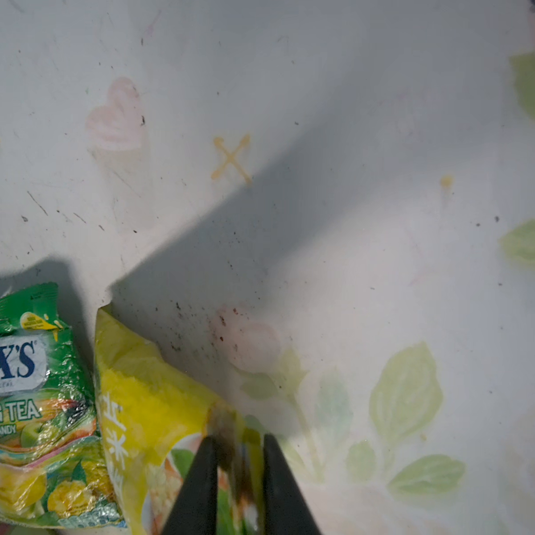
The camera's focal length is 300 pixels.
If this picture were rotated 180 degrees, would the green packet located at 20,385 end up to the right or left of the yellow packet located at 160,411? right
With one ping from a sonar on the camera, would it pick up the echo off the yellow packet located at 160,411 after the one off the green packet located at 20,385? no
If x increases rightward in the image, is the image x of the yellow packet located at 160,411 minus the image x of the green packet located at 20,385 positive or negative? positive
